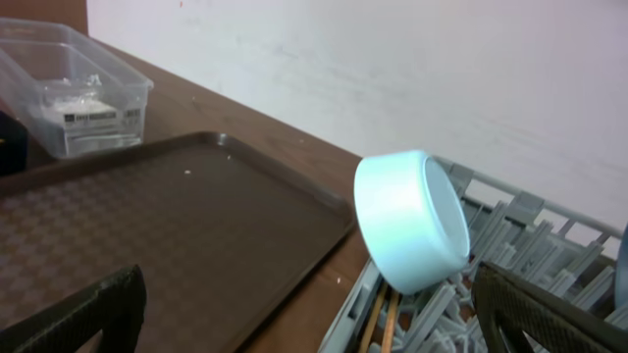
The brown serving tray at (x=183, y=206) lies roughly 32cm from the fingertips.
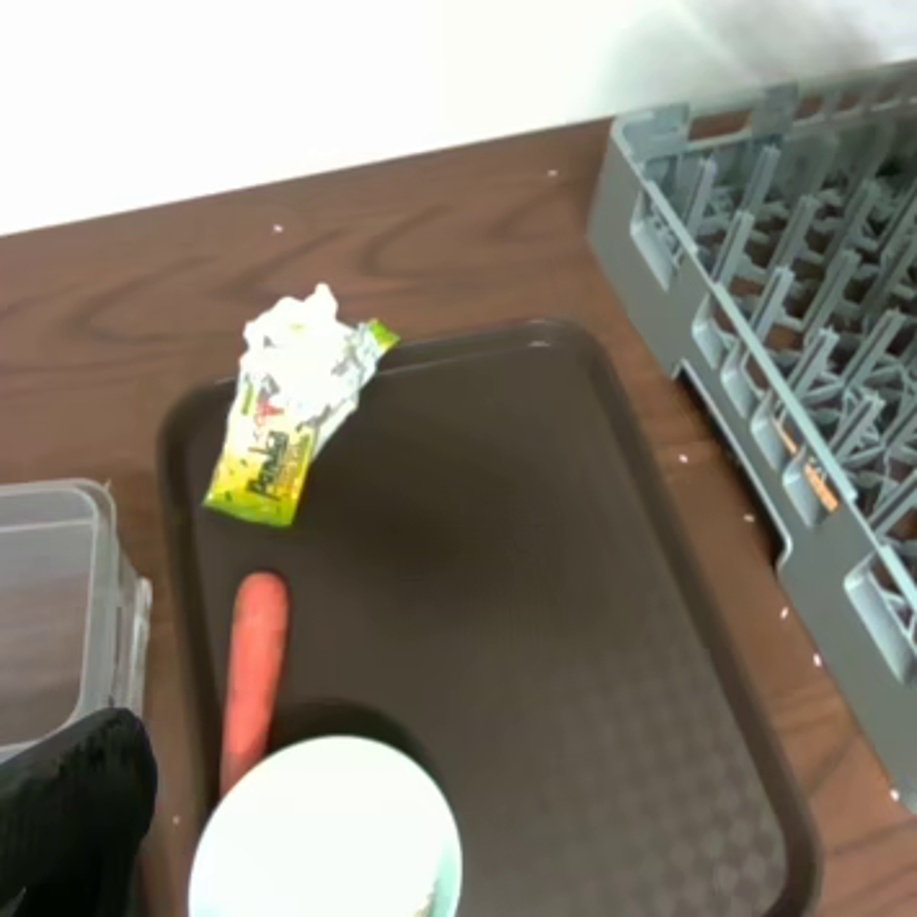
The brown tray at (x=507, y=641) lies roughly 40cm from the fingertips.
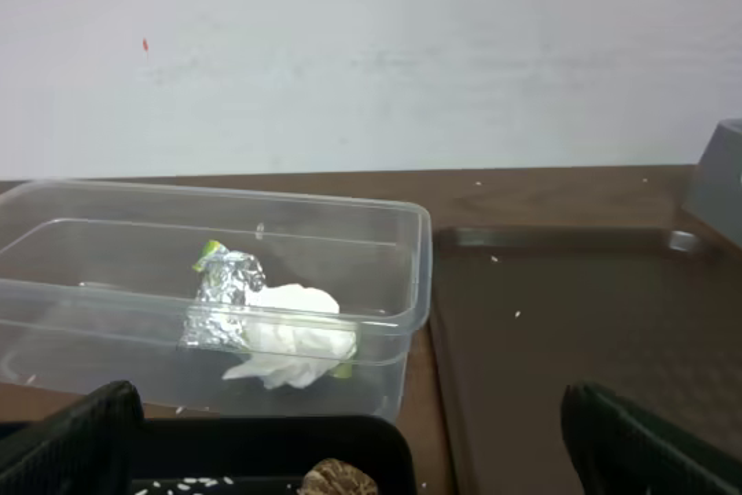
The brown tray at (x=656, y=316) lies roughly 36cm from the fingertips.
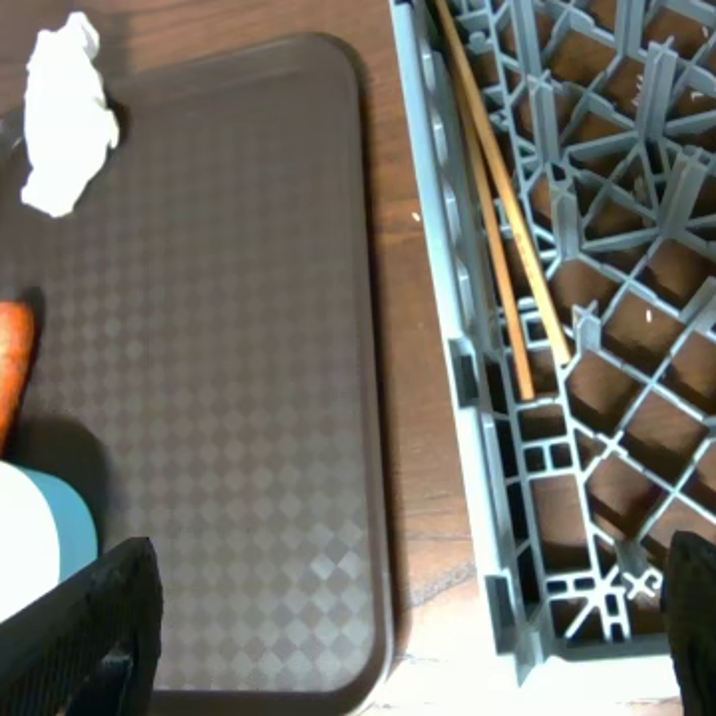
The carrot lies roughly 42cm from the fingertips.
